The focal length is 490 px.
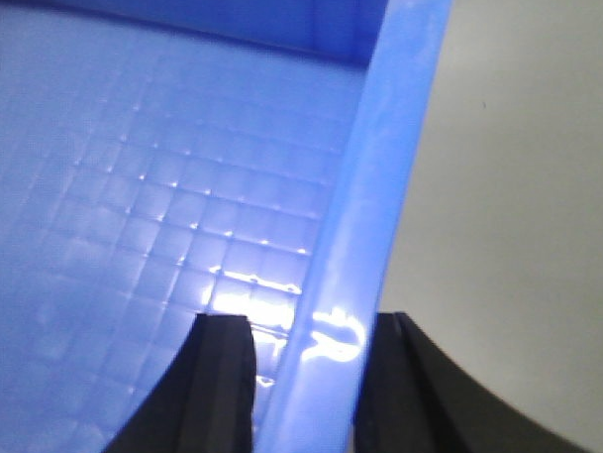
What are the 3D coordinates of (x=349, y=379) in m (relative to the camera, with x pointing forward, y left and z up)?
(0.101, -0.010, -0.031)

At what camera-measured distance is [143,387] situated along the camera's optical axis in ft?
0.813

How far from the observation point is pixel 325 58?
0.311m

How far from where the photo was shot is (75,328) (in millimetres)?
254

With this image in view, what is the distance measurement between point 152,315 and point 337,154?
0.137m

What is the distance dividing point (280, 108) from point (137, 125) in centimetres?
8.8

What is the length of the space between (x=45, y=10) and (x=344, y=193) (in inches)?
12.19

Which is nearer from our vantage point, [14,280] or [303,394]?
[303,394]

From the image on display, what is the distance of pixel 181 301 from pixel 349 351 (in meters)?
0.169

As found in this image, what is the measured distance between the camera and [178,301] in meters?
0.256

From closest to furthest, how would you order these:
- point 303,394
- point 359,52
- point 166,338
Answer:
1. point 303,394
2. point 166,338
3. point 359,52

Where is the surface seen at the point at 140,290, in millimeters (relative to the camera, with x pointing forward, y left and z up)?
(256, 84, -34)

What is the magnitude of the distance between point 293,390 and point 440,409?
0.041 metres

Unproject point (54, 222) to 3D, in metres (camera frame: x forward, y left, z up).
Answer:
(0.281, 0.141, 0.002)

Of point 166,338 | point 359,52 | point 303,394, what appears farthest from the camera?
point 359,52

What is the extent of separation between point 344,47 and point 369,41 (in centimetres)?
2.1

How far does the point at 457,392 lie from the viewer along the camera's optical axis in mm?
81

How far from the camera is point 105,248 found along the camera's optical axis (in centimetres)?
26.6

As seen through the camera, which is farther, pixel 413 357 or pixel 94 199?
pixel 94 199

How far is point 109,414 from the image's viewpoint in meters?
0.244

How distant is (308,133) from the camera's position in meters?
0.291

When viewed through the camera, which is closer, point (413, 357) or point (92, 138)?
point (413, 357)

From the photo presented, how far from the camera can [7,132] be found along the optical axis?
1.026 ft
